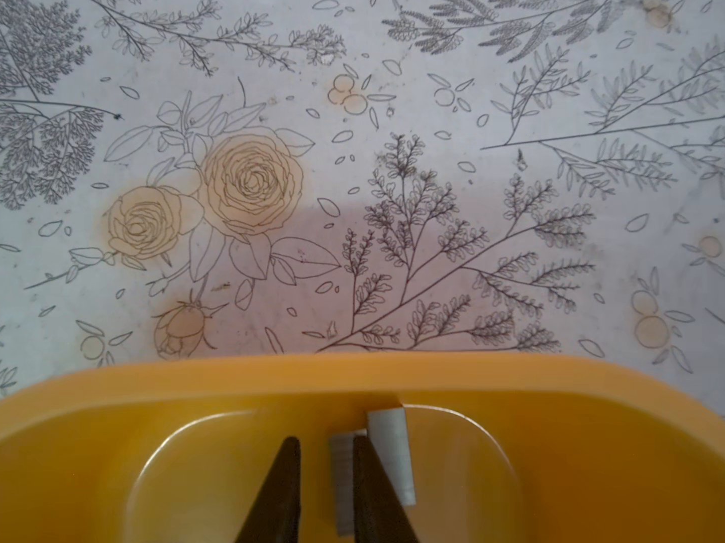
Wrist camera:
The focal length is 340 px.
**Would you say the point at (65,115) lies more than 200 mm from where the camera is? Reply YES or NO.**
NO

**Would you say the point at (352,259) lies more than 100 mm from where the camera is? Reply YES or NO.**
YES

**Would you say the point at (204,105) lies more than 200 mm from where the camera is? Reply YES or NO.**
NO

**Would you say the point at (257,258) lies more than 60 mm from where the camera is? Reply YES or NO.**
YES

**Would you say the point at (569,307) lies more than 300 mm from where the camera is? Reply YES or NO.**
NO

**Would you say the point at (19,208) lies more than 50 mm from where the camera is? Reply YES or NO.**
YES

